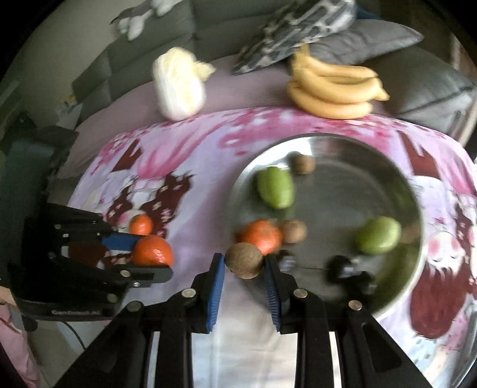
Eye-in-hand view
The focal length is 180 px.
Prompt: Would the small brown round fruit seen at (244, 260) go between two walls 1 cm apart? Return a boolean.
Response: False

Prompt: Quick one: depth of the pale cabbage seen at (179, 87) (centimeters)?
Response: That's 31.5 cm.

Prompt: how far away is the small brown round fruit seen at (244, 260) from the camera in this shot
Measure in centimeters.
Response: Somewhere near 11.6 cm.

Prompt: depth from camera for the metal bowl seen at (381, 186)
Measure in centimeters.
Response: It's about 19.1 cm away.

